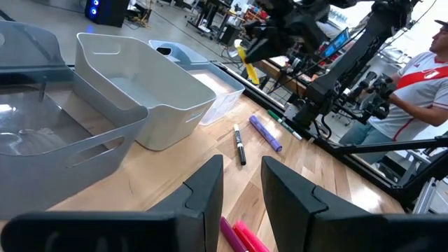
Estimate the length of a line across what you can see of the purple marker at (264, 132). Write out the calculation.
Actual span ≈ 12.2 cm
Edges: (250, 116), (280, 150)
Span in the image = √((280 − 250)² + (150 − 116)²) = 45 px
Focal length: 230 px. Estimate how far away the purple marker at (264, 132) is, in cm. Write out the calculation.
Distance from the camera = focal length × actual span / span in the image = 230 × 12.2 / 45 = 62.4 cm
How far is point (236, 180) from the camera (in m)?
0.372
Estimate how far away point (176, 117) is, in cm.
29.8
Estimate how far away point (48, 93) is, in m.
0.314
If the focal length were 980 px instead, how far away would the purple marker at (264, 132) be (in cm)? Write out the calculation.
Distance from the camera = focal length × actual span / span in the image = 980 × 12.2 / 45 = 265.7 cm
